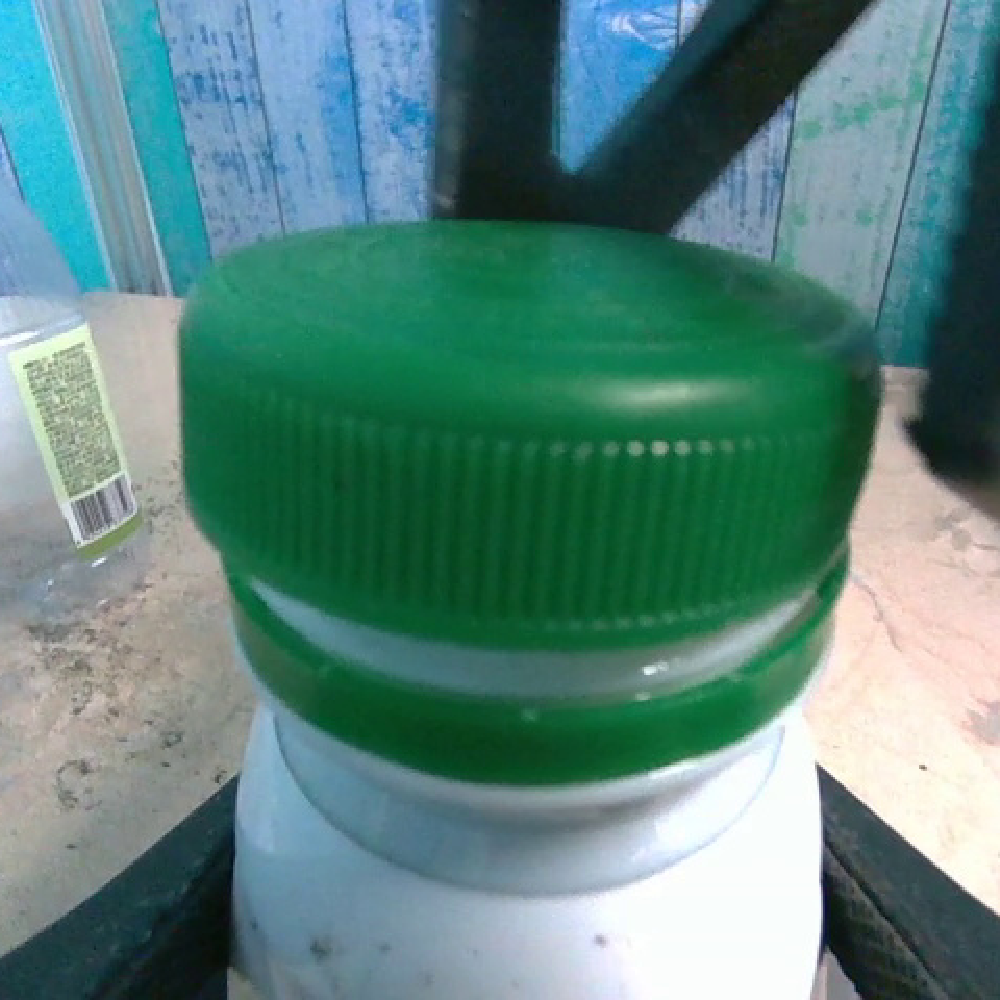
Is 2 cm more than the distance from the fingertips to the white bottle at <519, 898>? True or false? false
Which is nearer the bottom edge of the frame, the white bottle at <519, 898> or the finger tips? the white bottle at <519, 898>
